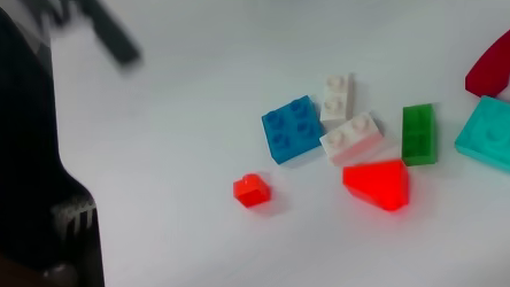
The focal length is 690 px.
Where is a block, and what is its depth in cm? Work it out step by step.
Pixel: (377, 181)
Edges: (345, 185), (409, 185)
Apparent size = 409 − 345 = 64 px
Actual size ≈ 3.3 cm
Depth = focal length × actual size / apparent size = 690 × 3.3 / 64 = 35.6 cm
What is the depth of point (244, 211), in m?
0.394
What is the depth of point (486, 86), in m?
0.361
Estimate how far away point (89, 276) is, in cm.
126.8
